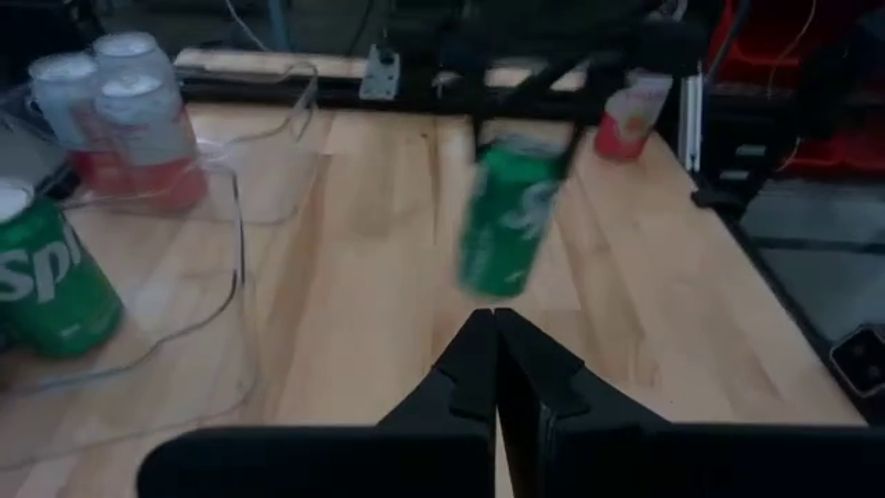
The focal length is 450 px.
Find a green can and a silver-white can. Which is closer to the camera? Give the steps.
Green can: at (517, 181), depth ≈ 30.5 cm
Silver-white can: at (127, 50), depth ≈ 43.8 cm
Comparison: 30.5 < 43.8
Closer: green can
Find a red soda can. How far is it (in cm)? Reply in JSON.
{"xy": [65, 71], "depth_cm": 40.2}
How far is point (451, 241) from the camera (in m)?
0.46
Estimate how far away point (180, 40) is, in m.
2.64
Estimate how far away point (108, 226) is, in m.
0.44
